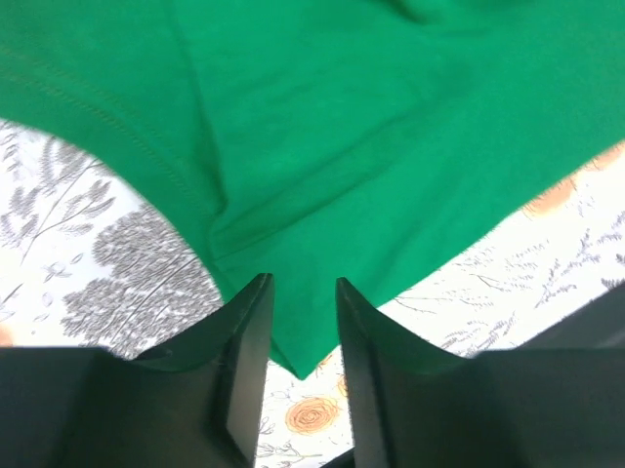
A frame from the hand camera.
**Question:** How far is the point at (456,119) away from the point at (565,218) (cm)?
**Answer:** 11.5 cm.

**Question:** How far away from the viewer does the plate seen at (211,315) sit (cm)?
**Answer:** I can't find the plate in this picture.

